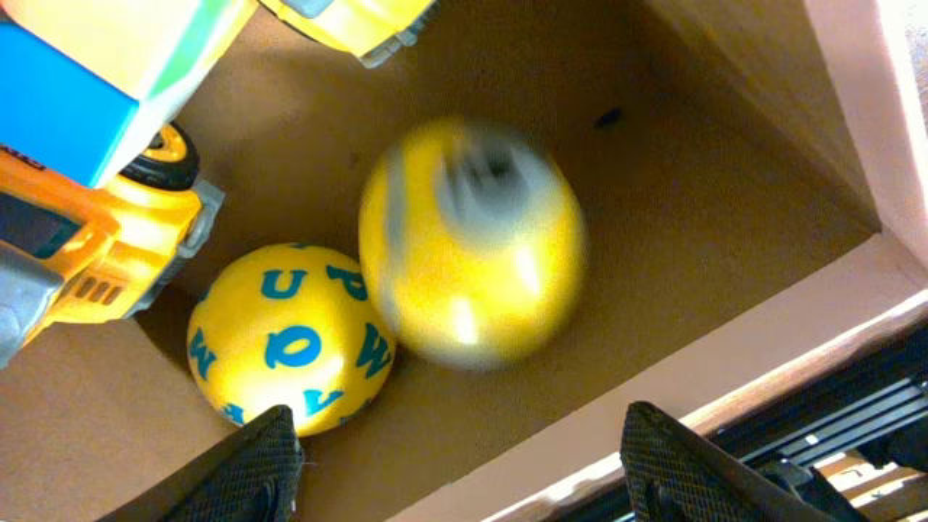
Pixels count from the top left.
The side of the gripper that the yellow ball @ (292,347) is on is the left.
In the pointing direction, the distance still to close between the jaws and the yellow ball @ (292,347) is 4.1 centimetres.
